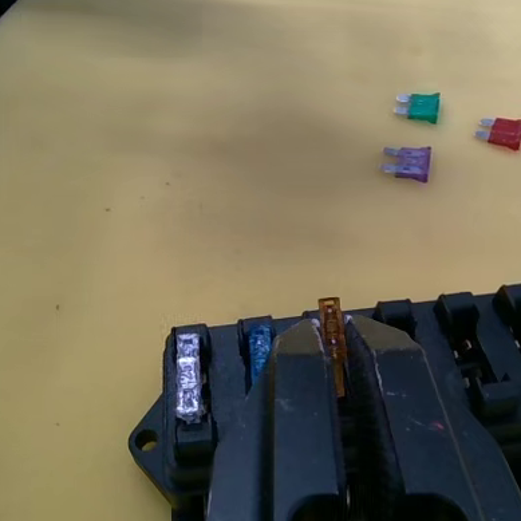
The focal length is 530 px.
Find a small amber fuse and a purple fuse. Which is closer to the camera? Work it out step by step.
Small amber fuse: pixel (328, 306), depth ≈ 12.1 cm
Purple fuse: pixel (411, 164), depth ≈ 20.2 cm
Comparison: 12.1 < 20.2
Closer: small amber fuse
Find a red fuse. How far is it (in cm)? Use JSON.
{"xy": [506, 131], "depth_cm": 21.7}
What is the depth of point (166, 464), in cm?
10.8
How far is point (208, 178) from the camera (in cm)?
20.1
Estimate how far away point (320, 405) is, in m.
0.07
